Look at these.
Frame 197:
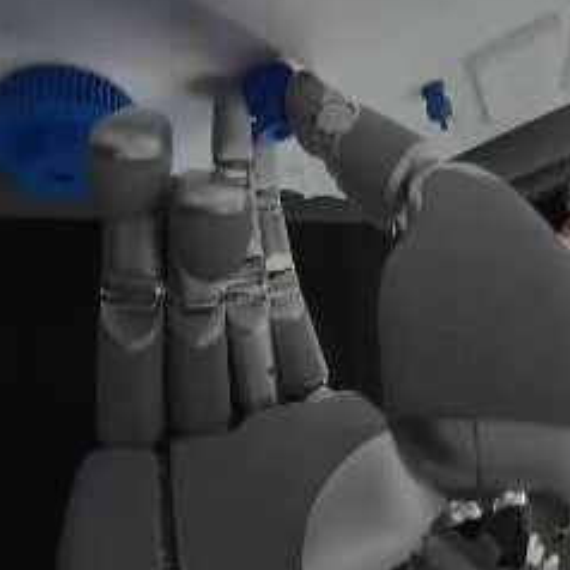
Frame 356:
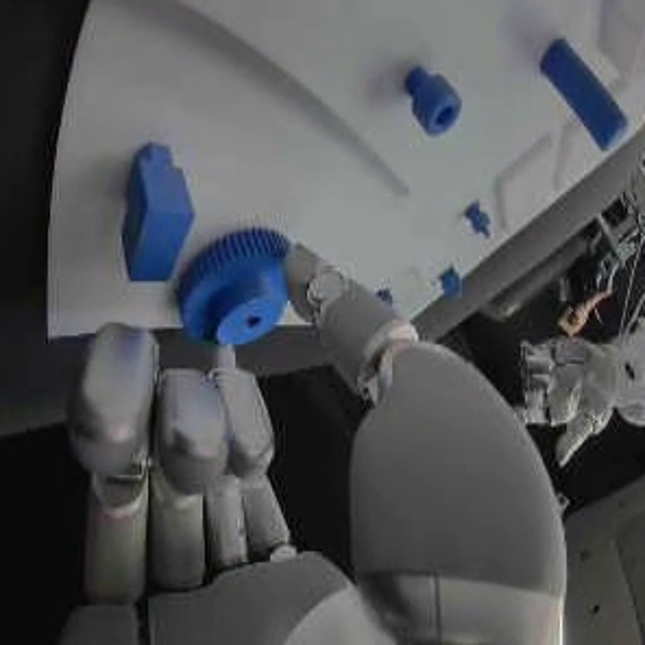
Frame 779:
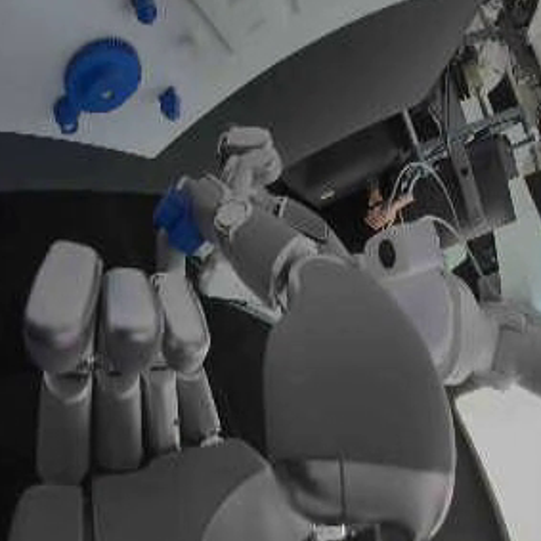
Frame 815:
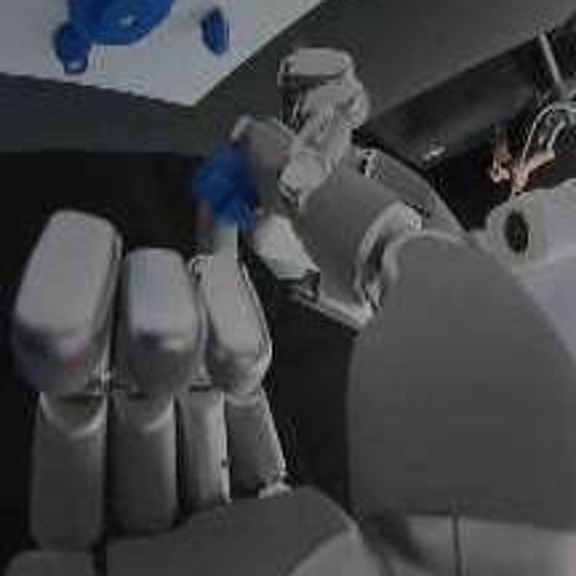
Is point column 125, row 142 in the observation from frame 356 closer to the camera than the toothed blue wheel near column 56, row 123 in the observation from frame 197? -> Yes.
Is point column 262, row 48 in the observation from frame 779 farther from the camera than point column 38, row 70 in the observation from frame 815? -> Yes.
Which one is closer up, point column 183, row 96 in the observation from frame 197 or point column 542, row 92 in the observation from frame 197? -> Point column 183, row 96 in the observation from frame 197.
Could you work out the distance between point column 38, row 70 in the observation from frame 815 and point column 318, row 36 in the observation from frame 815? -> Roughly 25.0cm.
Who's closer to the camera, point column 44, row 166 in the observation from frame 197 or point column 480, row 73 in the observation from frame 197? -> Point column 44, row 166 in the observation from frame 197.
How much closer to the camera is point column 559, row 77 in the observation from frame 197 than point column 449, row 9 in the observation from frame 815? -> 19.8cm.
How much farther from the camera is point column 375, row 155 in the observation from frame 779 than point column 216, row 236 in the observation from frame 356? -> 121.5cm.
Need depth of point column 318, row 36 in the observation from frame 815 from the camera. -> Roughly 32.1cm.
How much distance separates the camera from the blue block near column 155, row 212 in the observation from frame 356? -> Roughly 6.2cm.
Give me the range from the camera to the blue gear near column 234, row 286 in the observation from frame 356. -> Roughly 12.4cm.
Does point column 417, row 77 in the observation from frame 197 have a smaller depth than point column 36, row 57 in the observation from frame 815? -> Yes.
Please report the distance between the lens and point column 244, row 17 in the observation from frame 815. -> Roughly 24.8cm.
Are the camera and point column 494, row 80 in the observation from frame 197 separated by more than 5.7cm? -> Yes.
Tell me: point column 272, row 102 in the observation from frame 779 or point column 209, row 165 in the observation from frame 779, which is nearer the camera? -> Point column 272, row 102 in the observation from frame 779.
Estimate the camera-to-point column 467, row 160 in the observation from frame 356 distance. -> Roughly 15.0cm.
